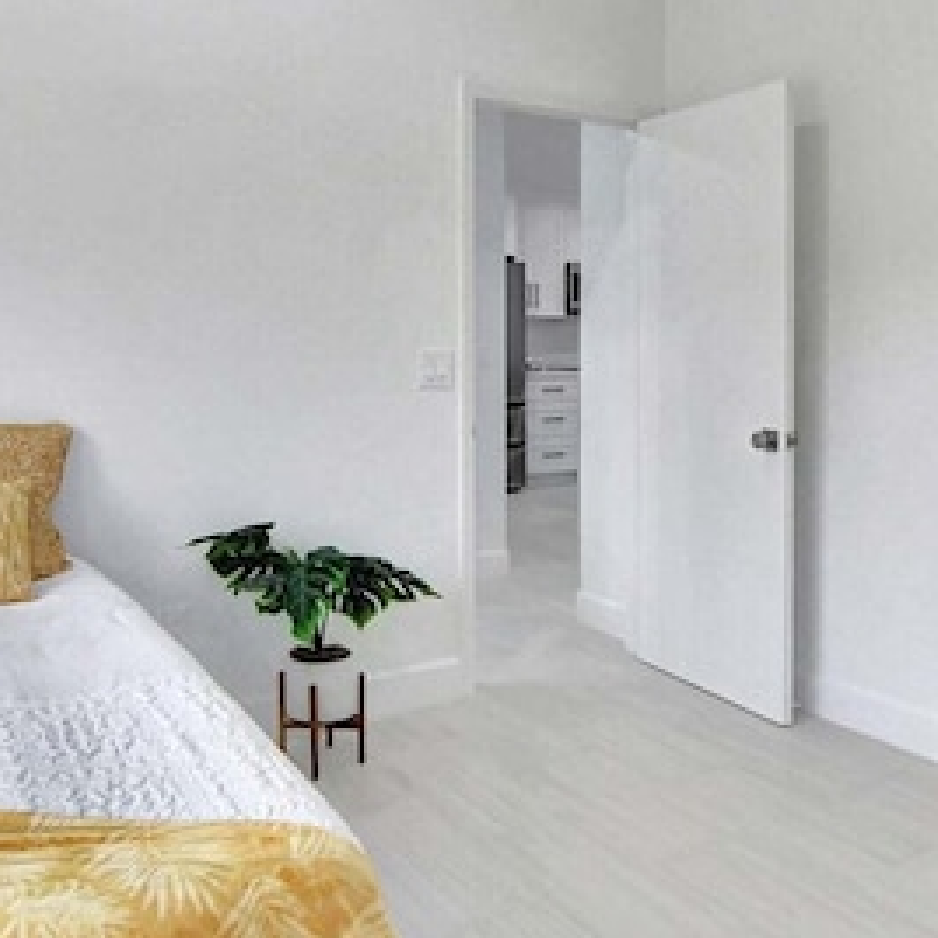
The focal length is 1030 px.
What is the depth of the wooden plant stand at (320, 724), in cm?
290.6
